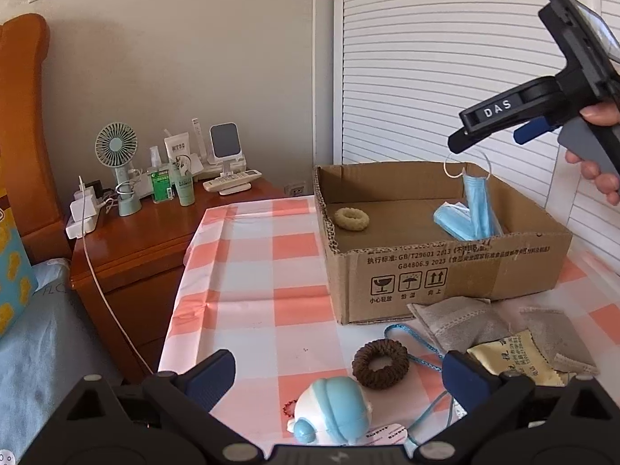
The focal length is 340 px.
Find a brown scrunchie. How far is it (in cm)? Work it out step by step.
Position in the image: (381, 379)
Opposite edges: (352, 369), (408, 359)
Size in the image = √((408 − 352)² + (369 − 359)²) = 57 px
Actual size ≈ 4.4 cm
Depth = focal length × actual size ÷ size in the image = 340 × 4.4 ÷ 57 = 26.2 cm
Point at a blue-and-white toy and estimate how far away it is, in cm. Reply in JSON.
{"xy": [333, 411], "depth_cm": 18.7}
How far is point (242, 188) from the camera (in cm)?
72.0
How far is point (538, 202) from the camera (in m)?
0.563
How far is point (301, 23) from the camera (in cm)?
81.5
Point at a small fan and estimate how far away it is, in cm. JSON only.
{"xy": [116, 143], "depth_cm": 57.4}
